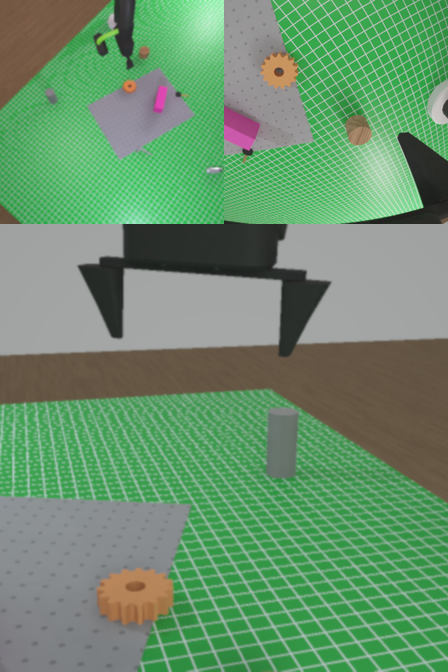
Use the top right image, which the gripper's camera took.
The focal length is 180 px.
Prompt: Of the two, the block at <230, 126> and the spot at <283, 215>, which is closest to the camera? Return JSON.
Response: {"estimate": "block at <230, 126>"}

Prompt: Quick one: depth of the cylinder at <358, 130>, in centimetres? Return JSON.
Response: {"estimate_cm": 29.2}

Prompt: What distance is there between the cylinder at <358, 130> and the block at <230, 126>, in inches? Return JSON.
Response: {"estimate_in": 8.0}

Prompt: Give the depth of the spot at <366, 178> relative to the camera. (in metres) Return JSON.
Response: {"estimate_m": 0.430}

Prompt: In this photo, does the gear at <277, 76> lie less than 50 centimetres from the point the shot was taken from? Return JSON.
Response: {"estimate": true}

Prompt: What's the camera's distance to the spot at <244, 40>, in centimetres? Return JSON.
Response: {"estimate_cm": 21.8}

